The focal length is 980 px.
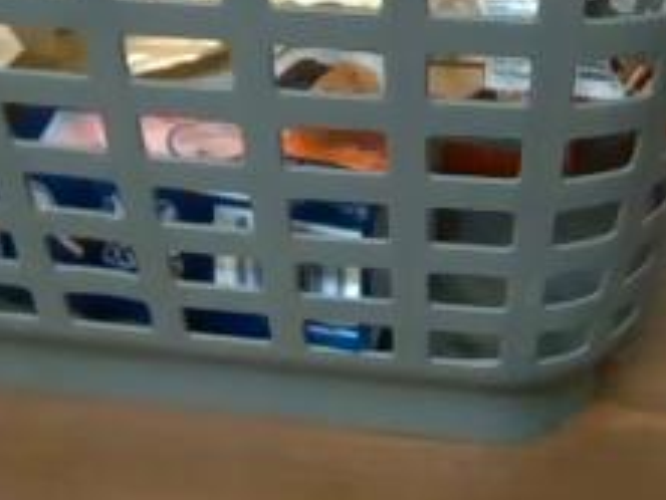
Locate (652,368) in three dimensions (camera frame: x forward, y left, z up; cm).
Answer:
(34.1, -11.3, -4.2)

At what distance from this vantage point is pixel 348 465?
31.7 centimetres

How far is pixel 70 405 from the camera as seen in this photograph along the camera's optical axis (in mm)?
343

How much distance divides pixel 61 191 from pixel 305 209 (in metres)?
0.067

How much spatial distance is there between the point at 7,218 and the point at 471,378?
0.455 ft

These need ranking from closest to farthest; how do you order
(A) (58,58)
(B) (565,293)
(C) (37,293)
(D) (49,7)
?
1. (D) (49,7)
2. (A) (58,58)
3. (B) (565,293)
4. (C) (37,293)

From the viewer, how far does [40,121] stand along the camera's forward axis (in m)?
0.268

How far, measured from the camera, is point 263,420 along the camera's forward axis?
1.094 feet

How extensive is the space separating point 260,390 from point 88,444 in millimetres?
56

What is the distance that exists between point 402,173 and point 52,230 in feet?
0.343

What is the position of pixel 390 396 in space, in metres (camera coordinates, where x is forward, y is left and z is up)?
(0.313, -0.019, -0.045)

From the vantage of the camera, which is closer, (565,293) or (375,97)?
(375,97)

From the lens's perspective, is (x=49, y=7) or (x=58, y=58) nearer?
(x=49, y=7)

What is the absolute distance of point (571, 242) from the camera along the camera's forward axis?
25.9 cm

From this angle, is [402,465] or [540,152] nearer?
[540,152]

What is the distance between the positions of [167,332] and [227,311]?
23 millimetres

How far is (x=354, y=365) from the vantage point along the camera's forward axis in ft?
0.984

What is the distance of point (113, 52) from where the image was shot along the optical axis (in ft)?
0.770

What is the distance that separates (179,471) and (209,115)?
12.7cm

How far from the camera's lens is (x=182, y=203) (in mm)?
274

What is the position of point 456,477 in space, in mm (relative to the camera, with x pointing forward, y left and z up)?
(310, -39, -70)

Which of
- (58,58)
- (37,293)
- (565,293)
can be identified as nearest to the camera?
(58,58)

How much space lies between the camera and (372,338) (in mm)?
293
